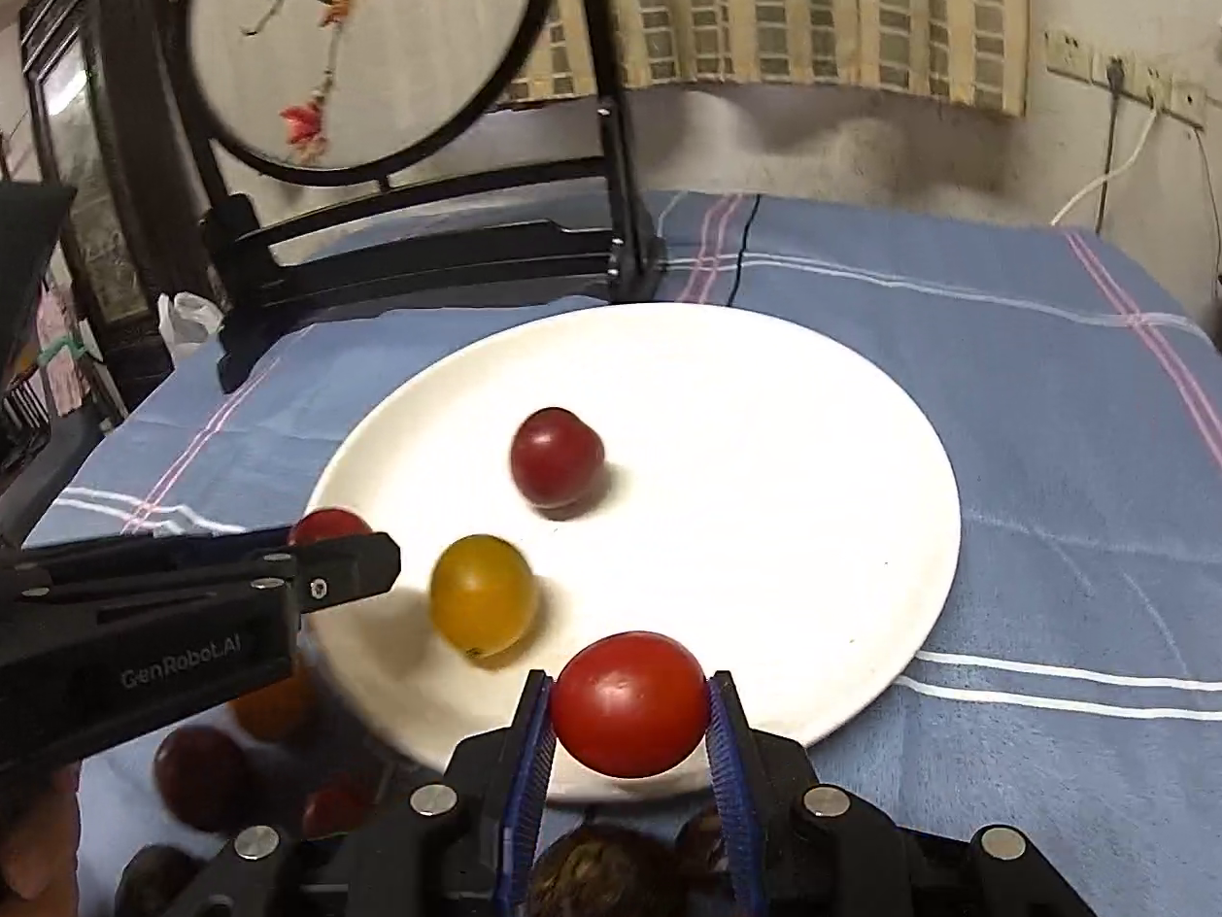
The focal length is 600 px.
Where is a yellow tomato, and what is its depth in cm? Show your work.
Pixel: (484, 596)
Endpoints: (483, 535), (483, 657)
Size in the image = 657 − 535 = 122 px
Physical size ≈ 3.9 cm
Depth = focal length × physical size / size in the image = 600 × 3.9 / 122 = 19.2 cm
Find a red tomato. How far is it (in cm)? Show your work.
Pixel: (629, 701)
Endpoints: (617, 635), (641, 777)
Size in the image = √((641 − 617)² + (777 − 635)²) = 144 px
Physical size ≈ 2.8 cm
Depth = focal length × physical size / size in the image = 600 × 2.8 / 144 = 11.7 cm
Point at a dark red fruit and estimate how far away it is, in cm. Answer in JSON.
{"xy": [203, 776], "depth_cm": 15.4}
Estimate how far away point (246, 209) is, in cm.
38.3
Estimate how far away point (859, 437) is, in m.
0.24
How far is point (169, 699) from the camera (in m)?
0.07
